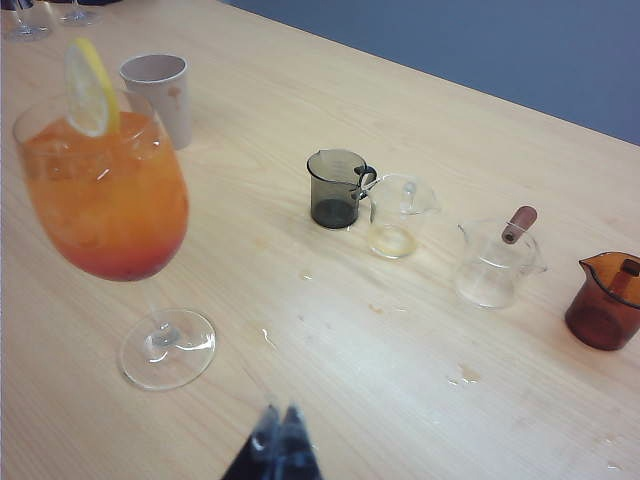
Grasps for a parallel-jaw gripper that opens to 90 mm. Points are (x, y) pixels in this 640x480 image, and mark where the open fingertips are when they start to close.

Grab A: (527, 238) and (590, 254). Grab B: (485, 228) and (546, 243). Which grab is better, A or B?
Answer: B

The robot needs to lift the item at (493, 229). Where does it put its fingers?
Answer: [[491, 279], [503, 219]]

